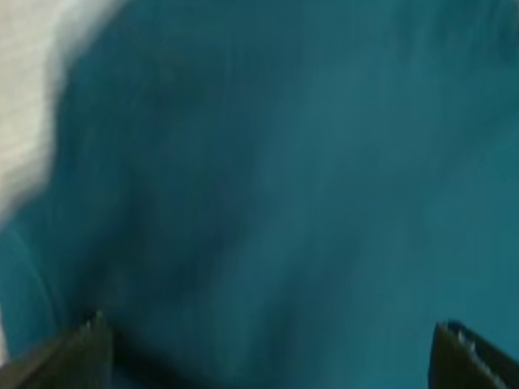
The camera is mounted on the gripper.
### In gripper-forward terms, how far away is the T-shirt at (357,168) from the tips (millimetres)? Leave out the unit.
110

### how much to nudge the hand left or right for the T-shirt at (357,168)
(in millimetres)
35 to the right

